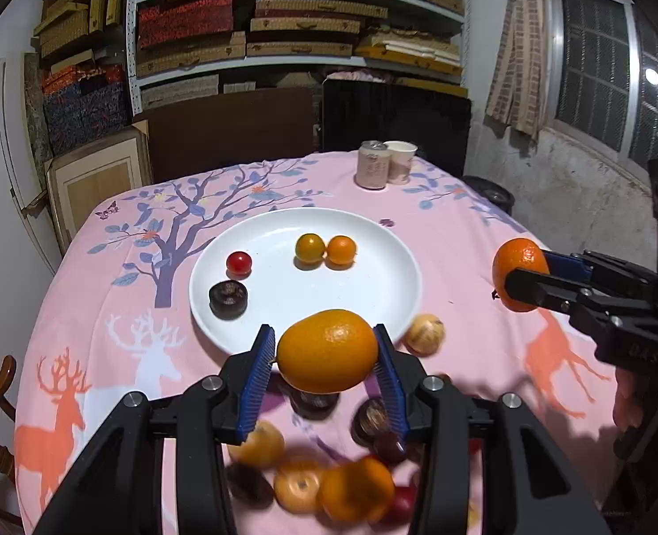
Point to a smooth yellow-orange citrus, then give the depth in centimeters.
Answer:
(328,350), 9.4 centimeters

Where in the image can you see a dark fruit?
(228, 300)

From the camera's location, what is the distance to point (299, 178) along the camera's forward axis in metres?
0.552

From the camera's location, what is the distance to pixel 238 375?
0.083 meters

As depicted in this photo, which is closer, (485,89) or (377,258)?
(377,258)

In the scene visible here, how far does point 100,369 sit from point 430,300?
1.261 feet

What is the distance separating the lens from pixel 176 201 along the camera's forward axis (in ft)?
1.563

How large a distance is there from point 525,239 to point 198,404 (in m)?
0.185

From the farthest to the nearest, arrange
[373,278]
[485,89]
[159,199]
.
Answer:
1. [485,89]
2. [159,199]
3. [373,278]

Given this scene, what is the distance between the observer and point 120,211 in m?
0.443

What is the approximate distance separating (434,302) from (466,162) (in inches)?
69.58

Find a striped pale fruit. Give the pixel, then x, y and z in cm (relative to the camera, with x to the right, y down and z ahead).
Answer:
[424,335], at (9.2, 6.5, 24.5)

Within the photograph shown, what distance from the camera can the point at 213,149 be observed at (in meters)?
1.136

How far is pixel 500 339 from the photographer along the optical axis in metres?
0.261

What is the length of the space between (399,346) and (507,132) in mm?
1673

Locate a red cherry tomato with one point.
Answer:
[238, 262]

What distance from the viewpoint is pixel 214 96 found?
3.302 ft

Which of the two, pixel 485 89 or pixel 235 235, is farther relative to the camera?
pixel 485 89

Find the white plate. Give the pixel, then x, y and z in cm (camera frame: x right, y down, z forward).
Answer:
[370, 292], at (4.8, 2.9, 31.0)

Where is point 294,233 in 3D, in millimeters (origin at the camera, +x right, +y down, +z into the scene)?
(-49, -49, 382)

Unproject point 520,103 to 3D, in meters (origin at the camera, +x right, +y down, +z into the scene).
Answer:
(1.029, -0.866, 0.980)

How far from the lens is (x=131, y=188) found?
1002 mm
